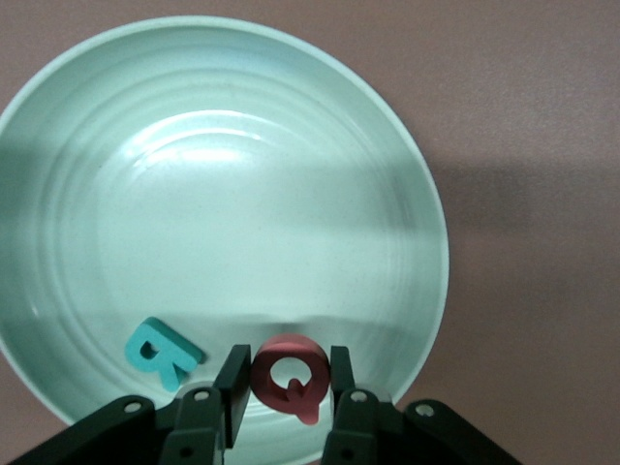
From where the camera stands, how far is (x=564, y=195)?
174mm

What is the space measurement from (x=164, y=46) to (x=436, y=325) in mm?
155

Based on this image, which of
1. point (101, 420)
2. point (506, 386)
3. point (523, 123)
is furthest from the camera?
point (506, 386)

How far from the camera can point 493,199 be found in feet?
0.574

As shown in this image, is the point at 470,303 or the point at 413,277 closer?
the point at 413,277

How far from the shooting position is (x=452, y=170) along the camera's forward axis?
6.78 inches

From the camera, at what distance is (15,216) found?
16.3 centimetres

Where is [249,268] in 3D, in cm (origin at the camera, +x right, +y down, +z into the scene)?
(-3.0, 1.5, 17.8)

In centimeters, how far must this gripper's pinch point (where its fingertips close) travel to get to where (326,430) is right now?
3.6

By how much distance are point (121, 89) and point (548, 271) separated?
21.2 cm

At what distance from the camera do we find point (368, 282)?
17.7cm

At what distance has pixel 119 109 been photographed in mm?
159

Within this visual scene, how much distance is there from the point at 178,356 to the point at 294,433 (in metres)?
0.068

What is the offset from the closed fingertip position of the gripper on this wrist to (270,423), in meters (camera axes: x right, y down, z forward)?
(-0.011, 0.032, 0.024)

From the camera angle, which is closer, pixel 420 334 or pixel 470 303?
pixel 420 334

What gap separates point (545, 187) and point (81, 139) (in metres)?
0.211

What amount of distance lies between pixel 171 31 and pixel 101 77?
3.6cm

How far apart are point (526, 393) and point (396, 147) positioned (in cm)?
15.3

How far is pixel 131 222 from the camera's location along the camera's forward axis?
0.175 meters

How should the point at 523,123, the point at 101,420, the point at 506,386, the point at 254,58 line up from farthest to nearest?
the point at 506,386 → the point at 523,123 → the point at 254,58 → the point at 101,420

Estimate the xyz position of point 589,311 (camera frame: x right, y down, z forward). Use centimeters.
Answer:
(13.9, 3.8, 18.8)

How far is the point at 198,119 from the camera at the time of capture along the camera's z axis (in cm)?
16.3

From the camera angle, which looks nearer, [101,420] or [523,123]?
[101,420]

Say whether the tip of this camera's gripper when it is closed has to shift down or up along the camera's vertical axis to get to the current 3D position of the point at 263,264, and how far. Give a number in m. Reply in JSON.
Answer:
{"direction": "up", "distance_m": 0.049}

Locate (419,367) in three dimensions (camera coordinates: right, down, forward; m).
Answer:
(0.046, 0.056, 0.161)

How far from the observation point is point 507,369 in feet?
0.641

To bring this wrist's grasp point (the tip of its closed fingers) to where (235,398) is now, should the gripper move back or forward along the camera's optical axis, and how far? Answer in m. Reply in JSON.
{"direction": "back", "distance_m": 0.029}
